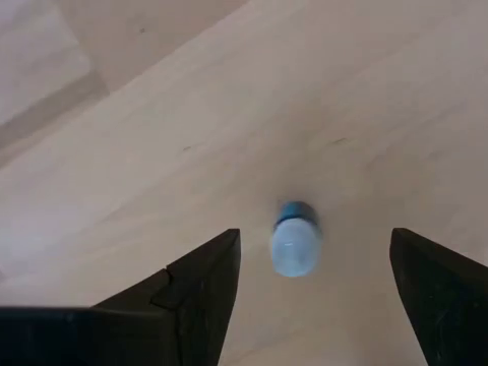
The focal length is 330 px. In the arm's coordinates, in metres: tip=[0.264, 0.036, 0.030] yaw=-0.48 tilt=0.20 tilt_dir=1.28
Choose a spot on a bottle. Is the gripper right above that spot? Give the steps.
Bottle: pixel (296, 242)
Going straight down, the gripper lands at: (303, 230)
Gap right in the picture ≈ -0.004 m
Gap up in the picture ≈ -0.004 m
Picture right, in the arm's axes = (cos(yaw), sin(yaw)) = (cos(-0.48), sin(-0.48)) = (0.887, -0.462)
Picture up, in the arm's axes = (-sin(yaw), cos(yaw)) = (0.462, 0.887)
Move = gap right × picture right + gap up × picture up = -0.004 × (0.887, -0.462) + (-0.004) × (0.462, 0.887) = (-0.005, -0.002) m
Target = tip + move = (0.264, 0.036) + (-0.005, -0.002) = (0.259, 0.034) m
Length of the move = √((-0.005)² + (-0.002)²) = 0.005 m
Lined up (within 0.02 m)? 0.005 < 0.02, so yes
